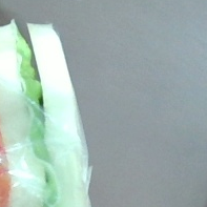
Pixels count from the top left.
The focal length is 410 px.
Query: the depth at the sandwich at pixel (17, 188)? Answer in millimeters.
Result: 124
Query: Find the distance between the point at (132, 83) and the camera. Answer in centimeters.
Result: 40.5
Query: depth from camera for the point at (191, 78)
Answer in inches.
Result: 16.0
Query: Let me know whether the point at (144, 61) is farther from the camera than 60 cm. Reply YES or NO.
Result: NO
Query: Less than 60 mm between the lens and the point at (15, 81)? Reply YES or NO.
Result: NO
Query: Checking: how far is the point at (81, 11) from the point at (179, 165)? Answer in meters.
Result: 0.179
